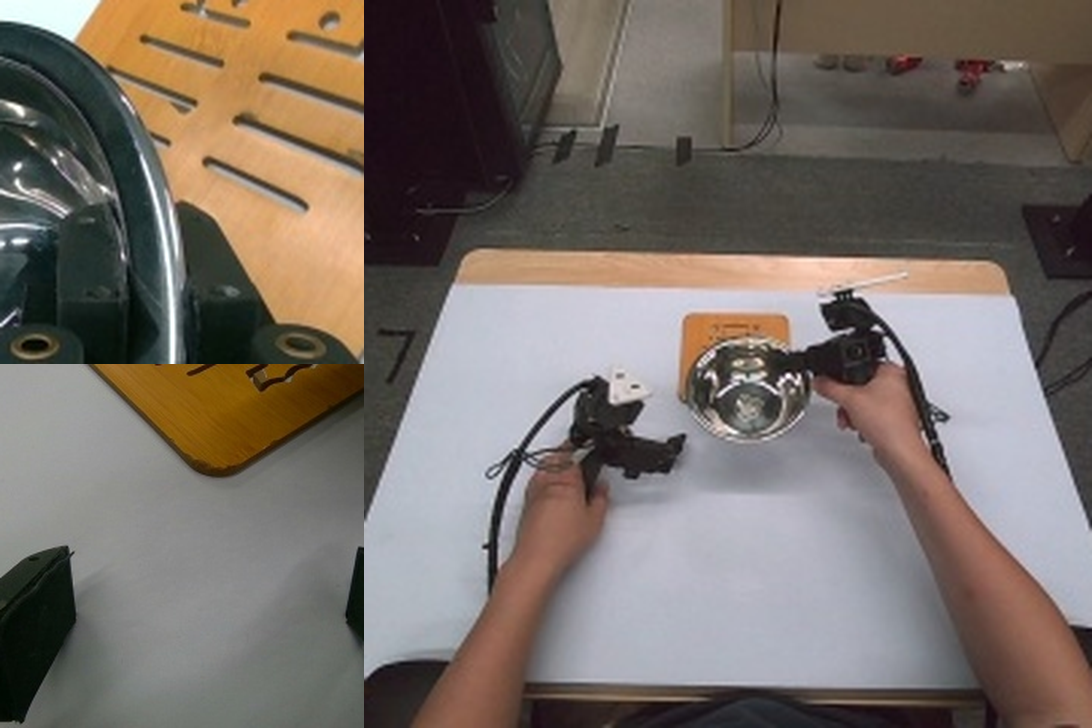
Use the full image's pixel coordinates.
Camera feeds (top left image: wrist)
Let me know the depth of the trivet near (x=351, y=109).
Its depth is about 16.6 centimetres.
Find the depth of the surface at (x=300, y=230).
The depth is 15.7 centimetres.
Tell me how far into the scene the surface at (x=68, y=135) sits, measured from the camera.
Looks like 11.5 centimetres.
how far apart the trivet near (x=351, y=109) and the surface at (x=192, y=95)
Looks like 4.8 centimetres.
Assess if the surface at (x=60, y=17) is at a larger distance from the camera than the surface at (x=192, y=95). Return a boolean.
true
Figure out whether the surface at (x=203, y=289) or the surface at (x=276, y=9) is nearer the camera.
That's the surface at (x=203, y=289).
Say the depth of the surface at (x=316, y=171).
Maybe 16.3 centimetres.
Find the real distance, not the image one, between the surface at (x=60, y=17) and the surface at (x=276, y=9).
About 8.9 centimetres, straight-line.
